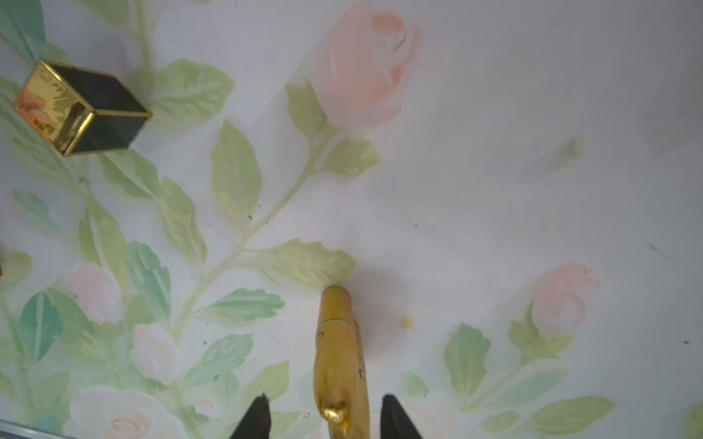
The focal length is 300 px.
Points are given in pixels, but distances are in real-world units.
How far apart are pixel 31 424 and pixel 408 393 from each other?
0.280 metres

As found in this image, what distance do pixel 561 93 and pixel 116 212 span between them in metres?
0.228

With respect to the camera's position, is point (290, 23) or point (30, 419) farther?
point (30, 419)

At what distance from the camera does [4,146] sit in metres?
0.137

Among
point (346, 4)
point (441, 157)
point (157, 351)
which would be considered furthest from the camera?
point (157, 351)

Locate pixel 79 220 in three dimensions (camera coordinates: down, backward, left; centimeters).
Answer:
(0.0, -15.0, 15.2)

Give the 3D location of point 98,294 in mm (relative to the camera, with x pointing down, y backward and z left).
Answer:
(42, -163, 154)

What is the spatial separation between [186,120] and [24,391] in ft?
0.734

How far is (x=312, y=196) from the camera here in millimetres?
154

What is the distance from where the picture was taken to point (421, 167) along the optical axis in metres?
0.153

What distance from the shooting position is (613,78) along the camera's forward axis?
14.7 centimetres

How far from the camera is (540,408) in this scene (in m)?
0.202

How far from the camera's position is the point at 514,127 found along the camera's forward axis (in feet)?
0.494

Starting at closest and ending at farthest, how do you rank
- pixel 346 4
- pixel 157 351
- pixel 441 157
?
1. pixel 346 4
2. pixel 441 157
3. pixel 157 351

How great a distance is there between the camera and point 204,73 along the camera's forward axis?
135mm

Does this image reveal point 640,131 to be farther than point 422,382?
No

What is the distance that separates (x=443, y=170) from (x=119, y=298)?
199 millimetres

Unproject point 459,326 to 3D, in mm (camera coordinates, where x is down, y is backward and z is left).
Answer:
(60, -180, -64)

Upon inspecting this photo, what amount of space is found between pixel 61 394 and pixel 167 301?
11.7 cm

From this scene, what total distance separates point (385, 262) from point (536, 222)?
8.0 centimetres

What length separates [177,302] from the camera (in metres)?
0.167

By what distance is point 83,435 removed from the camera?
0.194 metres

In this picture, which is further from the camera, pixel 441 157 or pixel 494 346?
pixel 494 346
